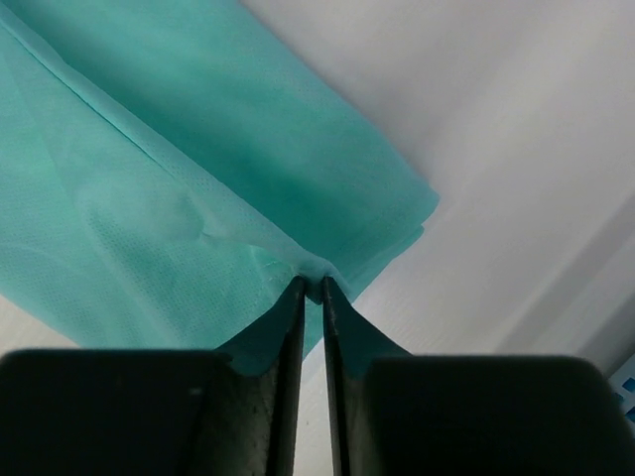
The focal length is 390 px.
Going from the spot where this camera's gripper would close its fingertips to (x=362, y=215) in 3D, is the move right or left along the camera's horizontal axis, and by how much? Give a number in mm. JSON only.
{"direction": "right", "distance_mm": 23}

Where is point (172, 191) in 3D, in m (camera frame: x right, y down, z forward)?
(-0.065, -0.020, 0.172)

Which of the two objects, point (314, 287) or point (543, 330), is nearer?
point (314, 287)

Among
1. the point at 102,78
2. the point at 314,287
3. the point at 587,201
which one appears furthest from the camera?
the point at 587,201

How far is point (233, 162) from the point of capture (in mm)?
177

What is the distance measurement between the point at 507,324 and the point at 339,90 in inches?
5.78

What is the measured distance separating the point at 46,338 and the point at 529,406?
22.6 centimetres

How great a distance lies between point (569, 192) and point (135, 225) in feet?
0.679

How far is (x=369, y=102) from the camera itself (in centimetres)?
17.6

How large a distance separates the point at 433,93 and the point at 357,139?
0.040 m

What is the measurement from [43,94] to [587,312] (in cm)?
28.2

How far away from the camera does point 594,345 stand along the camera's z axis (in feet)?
0.687

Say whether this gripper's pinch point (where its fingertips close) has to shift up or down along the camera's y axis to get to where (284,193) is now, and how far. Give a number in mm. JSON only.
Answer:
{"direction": "up", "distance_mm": 38}

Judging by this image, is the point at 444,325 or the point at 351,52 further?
the point at 444,325

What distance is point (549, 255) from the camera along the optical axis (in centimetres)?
19.6

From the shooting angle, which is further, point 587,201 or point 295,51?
point 587,201

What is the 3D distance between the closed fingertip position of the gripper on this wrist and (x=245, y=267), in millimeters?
45

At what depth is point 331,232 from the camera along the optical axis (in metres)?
0.185

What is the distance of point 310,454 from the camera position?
21.6cm

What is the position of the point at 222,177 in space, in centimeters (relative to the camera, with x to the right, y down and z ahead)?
(-4.4, -2.8, 17.8)

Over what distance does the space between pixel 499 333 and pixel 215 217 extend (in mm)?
157

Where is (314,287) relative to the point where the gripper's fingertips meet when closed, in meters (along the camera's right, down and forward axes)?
(0.001, -0.001, -0.020)

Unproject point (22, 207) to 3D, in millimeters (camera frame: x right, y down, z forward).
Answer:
(-133, -13, 172)

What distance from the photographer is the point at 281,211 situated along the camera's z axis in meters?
0.182

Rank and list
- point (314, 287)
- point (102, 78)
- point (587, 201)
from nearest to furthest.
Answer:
point (314, 287) → point (102, 78) → point (587, 201)

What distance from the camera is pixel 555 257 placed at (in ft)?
0.644

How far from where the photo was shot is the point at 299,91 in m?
0.170
